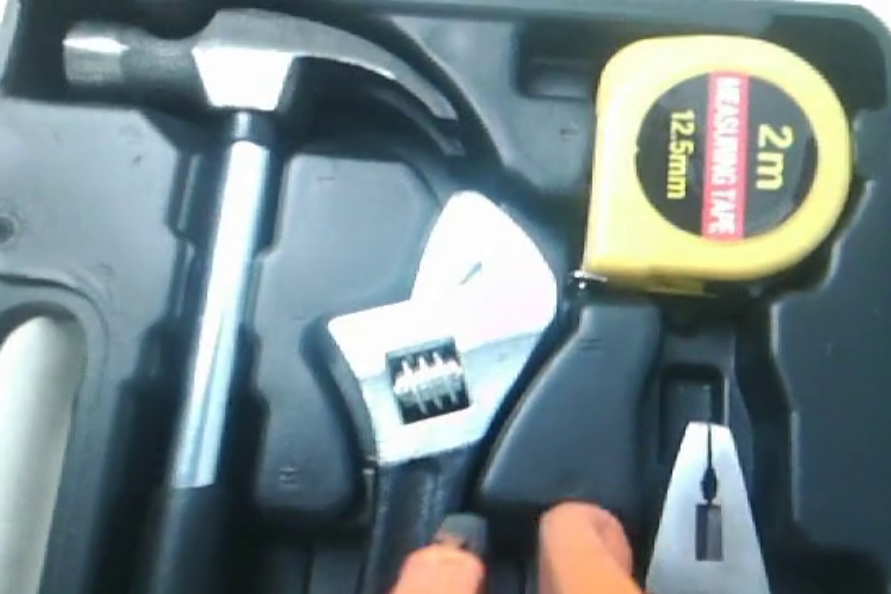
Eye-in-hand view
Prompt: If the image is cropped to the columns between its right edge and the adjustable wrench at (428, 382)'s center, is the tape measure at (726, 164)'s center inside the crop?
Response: yes

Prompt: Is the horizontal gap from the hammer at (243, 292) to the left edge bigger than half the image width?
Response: no

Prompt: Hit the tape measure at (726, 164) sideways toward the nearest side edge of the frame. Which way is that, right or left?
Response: right

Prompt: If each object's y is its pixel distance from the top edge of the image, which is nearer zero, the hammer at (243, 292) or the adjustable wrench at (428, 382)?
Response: the hammer

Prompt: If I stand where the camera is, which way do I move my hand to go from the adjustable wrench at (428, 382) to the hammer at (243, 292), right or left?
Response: left

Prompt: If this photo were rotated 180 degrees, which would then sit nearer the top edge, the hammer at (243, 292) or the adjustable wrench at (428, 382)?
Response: the adjustable wrench

